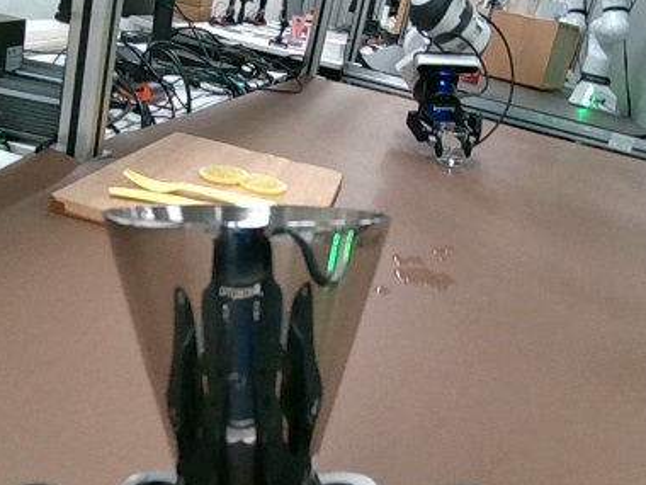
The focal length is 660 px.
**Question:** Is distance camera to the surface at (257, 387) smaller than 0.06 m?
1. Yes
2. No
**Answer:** 2

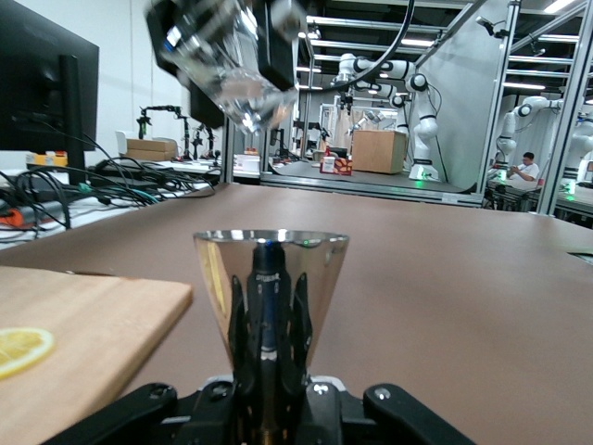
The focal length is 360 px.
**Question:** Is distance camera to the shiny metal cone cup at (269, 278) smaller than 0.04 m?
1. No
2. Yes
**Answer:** 1

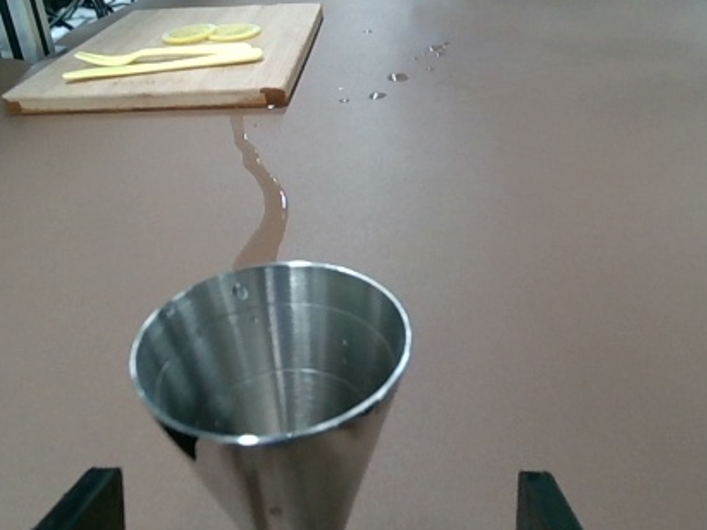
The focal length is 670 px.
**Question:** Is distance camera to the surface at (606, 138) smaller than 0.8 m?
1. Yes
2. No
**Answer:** 1

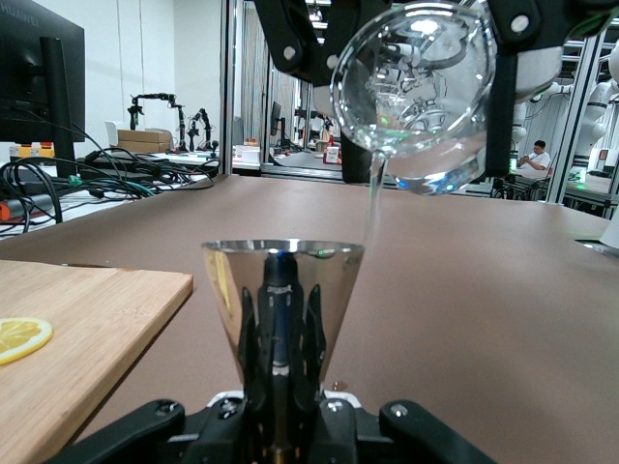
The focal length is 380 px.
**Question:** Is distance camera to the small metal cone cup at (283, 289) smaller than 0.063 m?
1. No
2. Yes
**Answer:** 1

